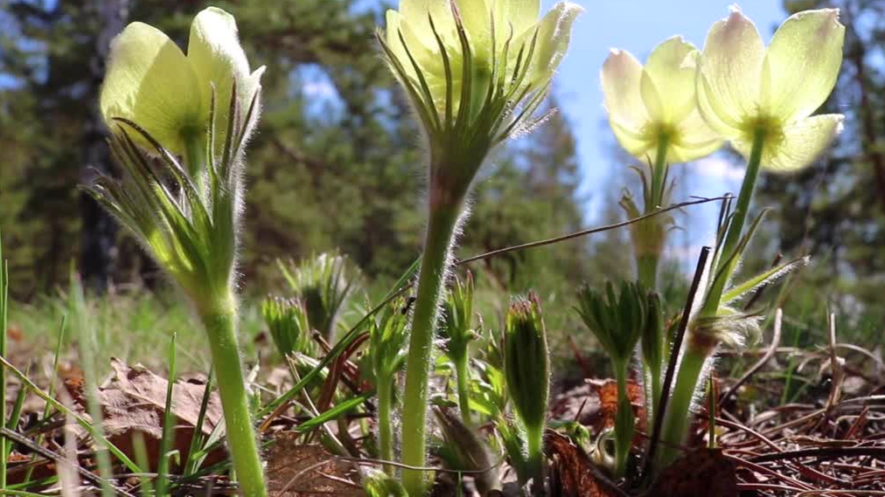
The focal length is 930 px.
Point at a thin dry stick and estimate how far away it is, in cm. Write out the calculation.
Pixel: (587, 231)
Opposite edges: (455, 265), (726, 195)
Span in the image = √((726 − 455)² + (265 − 195)²) = 280 px
True span ≈ 7.9 cm
Distance = focal length × true span ÷ span in the image = 930 × 7.9 ÷ 280 = 26.2 cm
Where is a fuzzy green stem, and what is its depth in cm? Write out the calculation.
Pixel: (711, 305)
Opposite edges: (660, 465), (762, 130)
Span in the image = √((762 − 660)² + (465 − 130)²) = 350 px
True span ≈ 9.5 cm
Distance = focal length × true span ÷ span in the image = 930 × 9.5 ÷ 350 = 25.2 cm
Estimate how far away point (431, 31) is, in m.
0.232
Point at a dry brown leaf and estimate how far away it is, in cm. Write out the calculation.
Pixel: (149, 410)
Opposite edges: (65, 386), (214, 426)
Span in the image = √((214 − 65)² + (426 − 386)²) = 154 px
True span ≈ 4.9 cm
Distance = focal length × true span ÷ span in the image = 930 × 4.9 ÷ 154 = 29.6 cm
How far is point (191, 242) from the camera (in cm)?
21.5
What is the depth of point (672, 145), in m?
0.304
